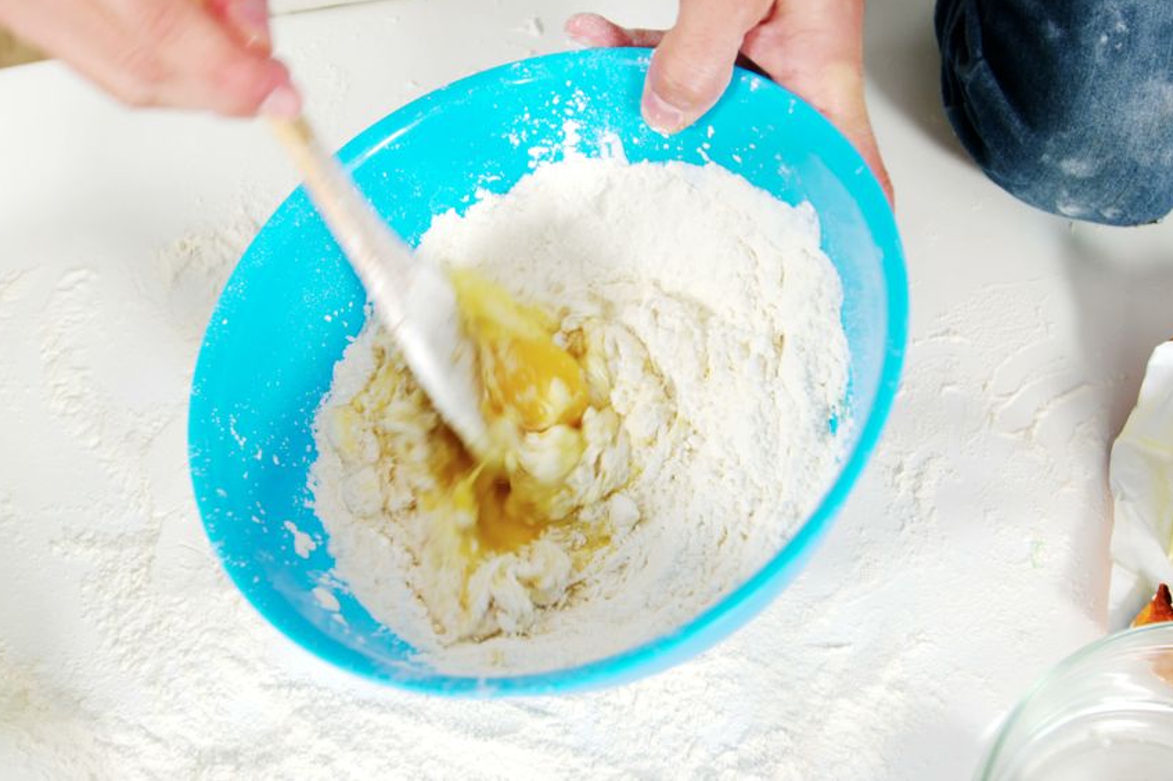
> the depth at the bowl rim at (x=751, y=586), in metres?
0.517 metres
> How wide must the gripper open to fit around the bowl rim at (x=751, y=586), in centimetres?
23.8 centimetres
